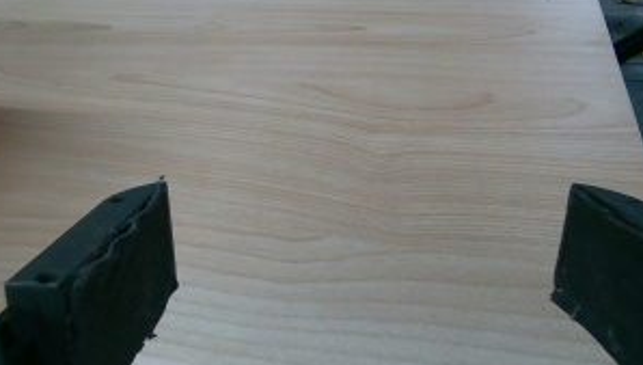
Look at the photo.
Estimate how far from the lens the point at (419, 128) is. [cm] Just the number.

22.7

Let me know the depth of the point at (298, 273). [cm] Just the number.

18.1

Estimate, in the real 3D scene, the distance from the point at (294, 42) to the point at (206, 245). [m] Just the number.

0.151

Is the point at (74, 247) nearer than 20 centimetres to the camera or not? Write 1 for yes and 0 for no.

1

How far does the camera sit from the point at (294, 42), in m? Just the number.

0.290

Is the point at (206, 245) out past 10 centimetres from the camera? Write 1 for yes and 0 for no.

1

